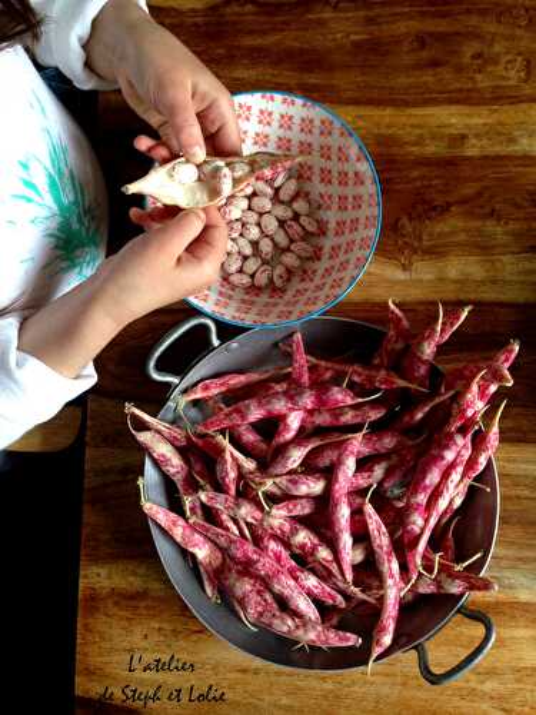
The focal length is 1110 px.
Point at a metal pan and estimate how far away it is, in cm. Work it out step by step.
Pixel: (265, 641)
Endpoints: (185, 323), (436, 684)
Size in the image = √((436 - 185)² + (684 - 323)²) = 440 px
Real size ≈ 35.2 cm
Depth = focal length × real size / size in the image = 1110 × 35.2 / 440 = 88.8 cm
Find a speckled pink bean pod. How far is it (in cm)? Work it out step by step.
Pixel: (386, 581)
Endpoints: (369, 504), (386, 648)
Size in the image = √((386 - 369)² + (648 - 504)²) = 145 px
Real size ≈ 11.3 cm
Depth = focal length × real size / size in the image = 1110 × 11.3 / 145 = 86.5 cm
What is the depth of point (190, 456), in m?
0.914
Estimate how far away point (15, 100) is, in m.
0.834
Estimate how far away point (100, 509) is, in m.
0.937
